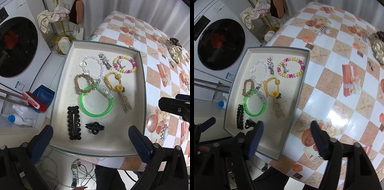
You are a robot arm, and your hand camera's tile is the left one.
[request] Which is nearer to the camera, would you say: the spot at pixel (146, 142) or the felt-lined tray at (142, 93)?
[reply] That would be the spot at pixel (146, 142).
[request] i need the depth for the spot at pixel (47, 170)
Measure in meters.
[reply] Its depth is about 0.576 m.
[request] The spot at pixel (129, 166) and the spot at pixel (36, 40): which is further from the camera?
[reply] The spot at pixel (36, 40) is further away.
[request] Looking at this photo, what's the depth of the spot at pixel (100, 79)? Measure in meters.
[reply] Roughly 0.231 m.
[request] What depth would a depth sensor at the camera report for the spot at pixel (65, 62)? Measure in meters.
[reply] The camera is 0.215 m from the spot at pixel (65, 62).
